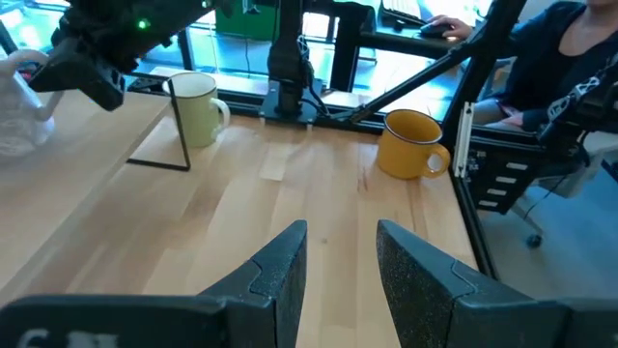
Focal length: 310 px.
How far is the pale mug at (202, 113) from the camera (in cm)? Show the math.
Real span: about 14.1 cm
Edge pixels: (192, 71), (210, 144)
Span in pixels = sqrt((210 - 192)^2 + (144 - 71)^2) = 75 px
Depth = focal length * real span / span in pixels = 310 * 14.1 / 75 = 58.3 cm
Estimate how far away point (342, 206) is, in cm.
55.6
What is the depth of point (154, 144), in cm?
63.1
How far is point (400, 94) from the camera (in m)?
0.65
